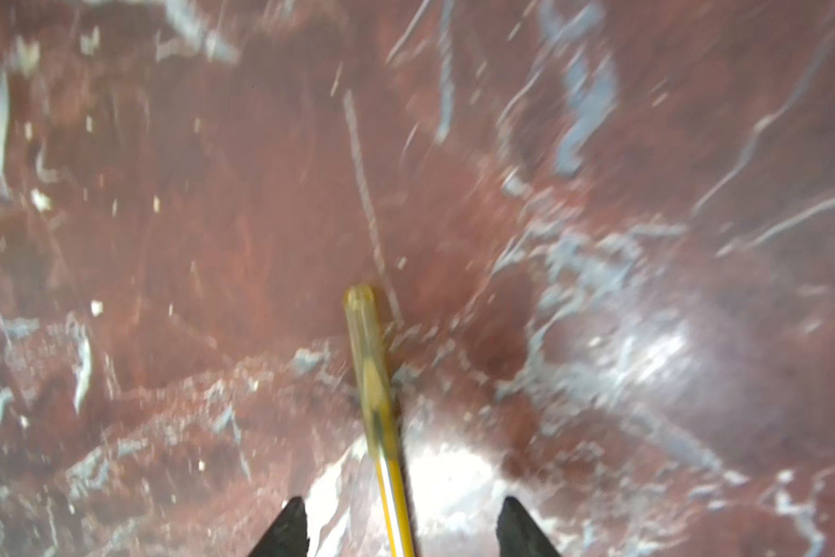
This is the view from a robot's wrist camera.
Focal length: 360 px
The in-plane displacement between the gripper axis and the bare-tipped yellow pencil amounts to 13 mm to the left and 40 mm up.
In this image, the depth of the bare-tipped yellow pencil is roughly 108 mm.
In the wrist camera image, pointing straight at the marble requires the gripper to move up.
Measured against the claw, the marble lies right.
